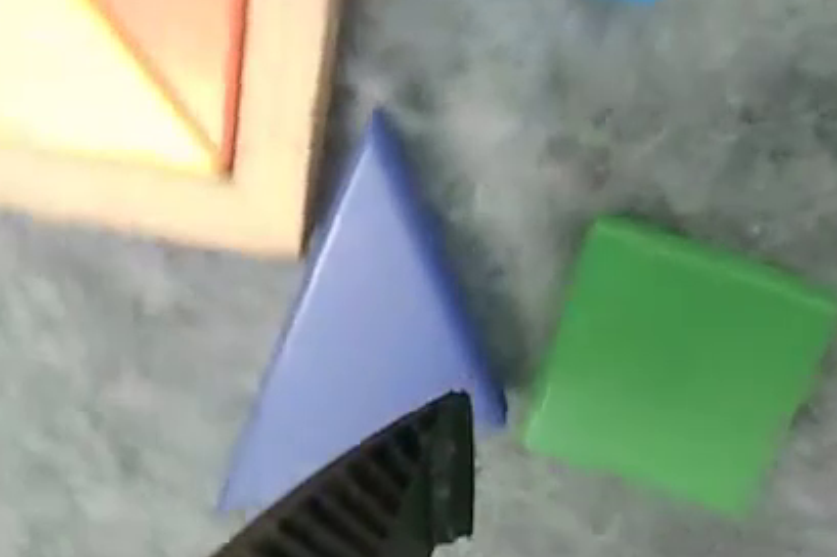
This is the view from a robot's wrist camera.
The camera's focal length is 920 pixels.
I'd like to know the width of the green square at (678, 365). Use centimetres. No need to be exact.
4 centimetres
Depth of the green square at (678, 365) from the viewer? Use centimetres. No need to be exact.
13 centimetres
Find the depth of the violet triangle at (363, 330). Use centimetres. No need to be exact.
13 centimetres
